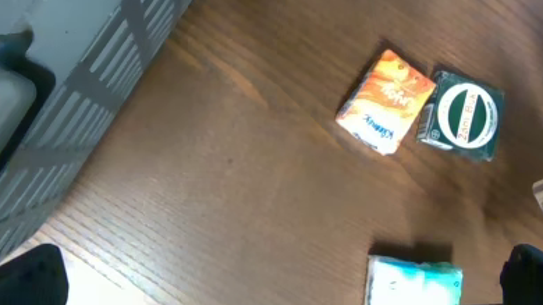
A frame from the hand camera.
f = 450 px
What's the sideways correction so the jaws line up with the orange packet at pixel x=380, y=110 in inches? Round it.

Right: 3 in.

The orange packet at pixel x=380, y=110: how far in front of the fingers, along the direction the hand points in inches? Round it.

Roughly 10 in.

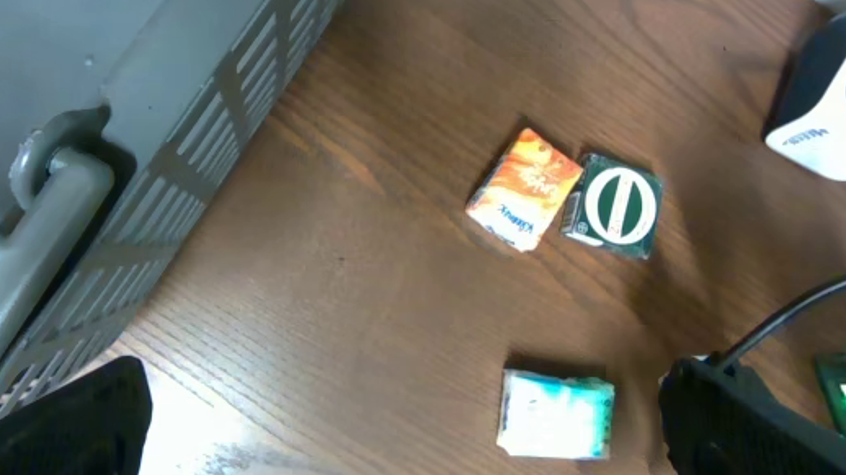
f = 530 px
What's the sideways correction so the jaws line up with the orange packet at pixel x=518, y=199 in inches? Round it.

Right: 3 in.

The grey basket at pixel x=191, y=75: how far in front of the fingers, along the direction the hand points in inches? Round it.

Roughly 4 in.

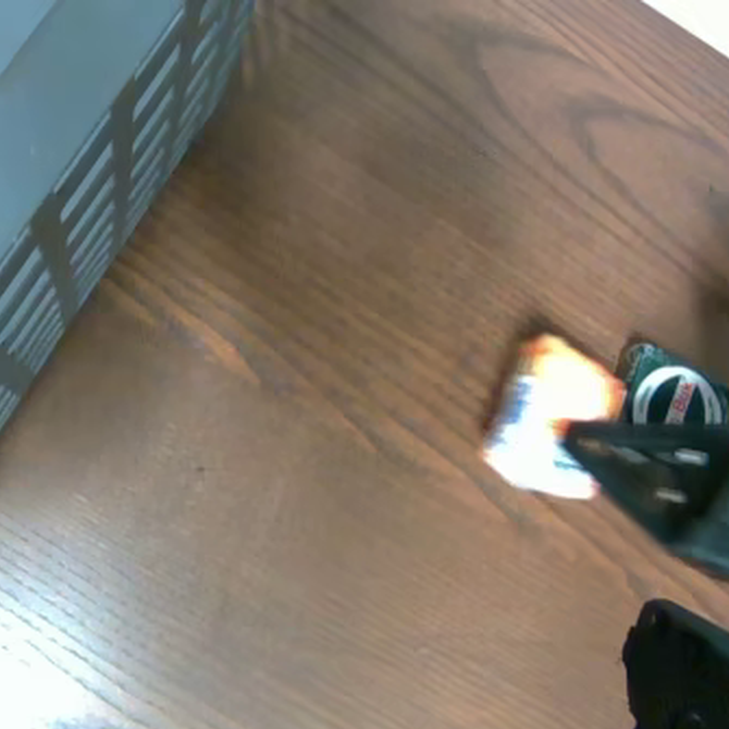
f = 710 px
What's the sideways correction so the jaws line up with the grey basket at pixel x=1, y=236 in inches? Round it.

Left: 3 in.

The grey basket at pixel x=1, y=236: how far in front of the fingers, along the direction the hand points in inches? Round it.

Roughly 4 in.

